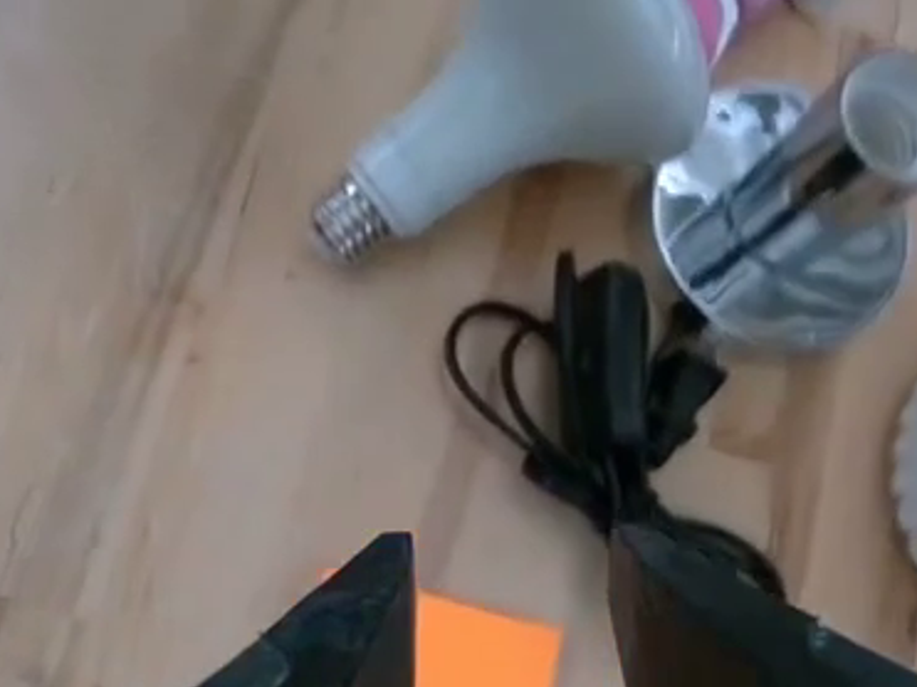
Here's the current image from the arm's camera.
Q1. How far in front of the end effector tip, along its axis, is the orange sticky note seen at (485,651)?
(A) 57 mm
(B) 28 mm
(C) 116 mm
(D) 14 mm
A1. C

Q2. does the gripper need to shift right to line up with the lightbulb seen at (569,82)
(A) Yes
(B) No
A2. A

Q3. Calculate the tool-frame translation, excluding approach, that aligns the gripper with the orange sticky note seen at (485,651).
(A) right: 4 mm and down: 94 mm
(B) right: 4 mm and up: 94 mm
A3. A

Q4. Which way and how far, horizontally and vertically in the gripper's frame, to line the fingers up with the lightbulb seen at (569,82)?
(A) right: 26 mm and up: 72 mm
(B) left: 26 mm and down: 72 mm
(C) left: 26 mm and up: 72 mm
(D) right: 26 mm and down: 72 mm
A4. A

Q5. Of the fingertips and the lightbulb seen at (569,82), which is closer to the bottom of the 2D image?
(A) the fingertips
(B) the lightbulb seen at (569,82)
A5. A

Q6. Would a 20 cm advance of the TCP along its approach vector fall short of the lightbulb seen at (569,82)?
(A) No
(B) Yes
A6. A

